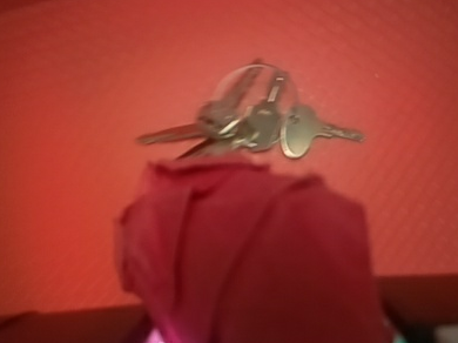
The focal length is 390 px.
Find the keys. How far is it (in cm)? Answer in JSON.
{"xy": [256, 126], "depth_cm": 23.8}
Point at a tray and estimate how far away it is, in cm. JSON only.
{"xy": [51, 49], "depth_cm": 23.4}
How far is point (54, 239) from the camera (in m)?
0.243
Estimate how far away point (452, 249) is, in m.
0.244
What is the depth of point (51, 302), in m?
0.246
